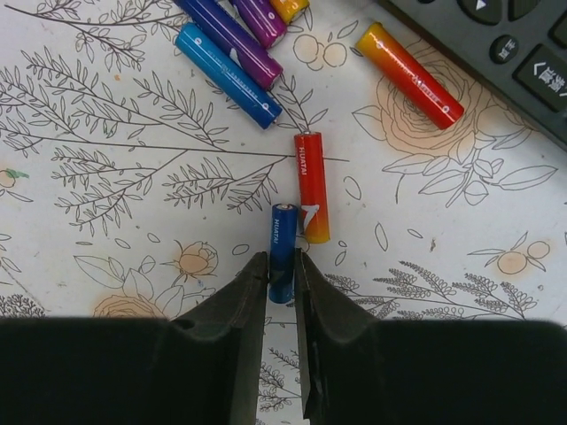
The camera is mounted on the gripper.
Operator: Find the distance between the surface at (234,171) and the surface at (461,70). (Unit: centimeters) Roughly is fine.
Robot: 9
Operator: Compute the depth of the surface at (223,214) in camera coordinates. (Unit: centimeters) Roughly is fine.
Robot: 15
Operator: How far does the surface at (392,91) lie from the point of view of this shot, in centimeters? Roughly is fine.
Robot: 12
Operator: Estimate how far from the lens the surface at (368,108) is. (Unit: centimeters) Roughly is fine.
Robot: 13
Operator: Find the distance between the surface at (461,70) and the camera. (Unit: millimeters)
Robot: 119
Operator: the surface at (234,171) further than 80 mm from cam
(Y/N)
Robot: Y
